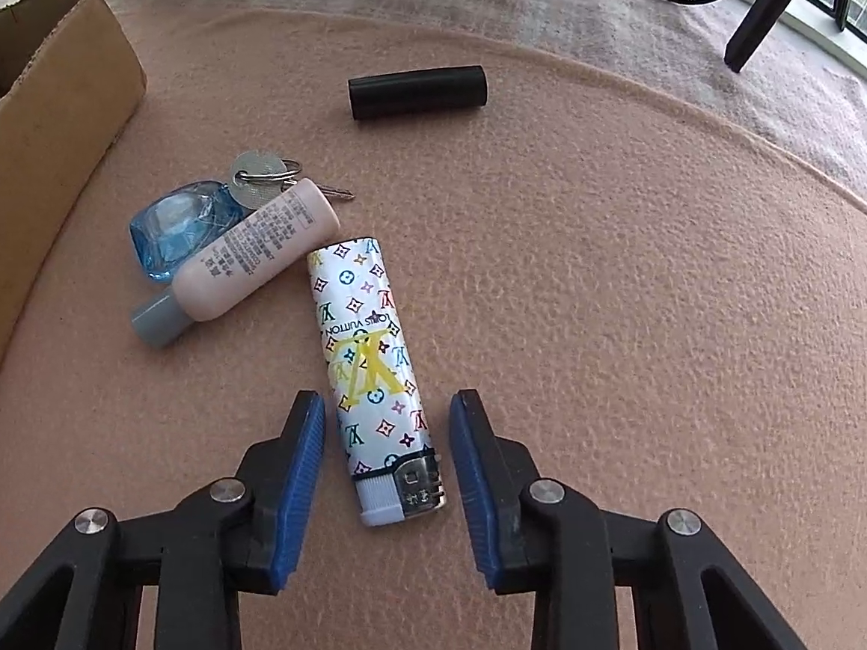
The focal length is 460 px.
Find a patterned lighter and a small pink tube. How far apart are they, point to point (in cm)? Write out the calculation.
Patterned lighter: at (377, 401), depth ≈ 11.4 cm
Small pink tube: at (294, 222), depth ≈ 13.3 cm
Offset in the image plane ≈ 5.4 cm
Depth offset = 13.3 − 11.4 = 1.9 cm
Distance = √(offset in the image plane² + depth offset²) = √(5.4² + 1.9²) = 5.7 cm
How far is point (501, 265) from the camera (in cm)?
14.4
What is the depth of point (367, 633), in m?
0.102
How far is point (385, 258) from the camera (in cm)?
14.7
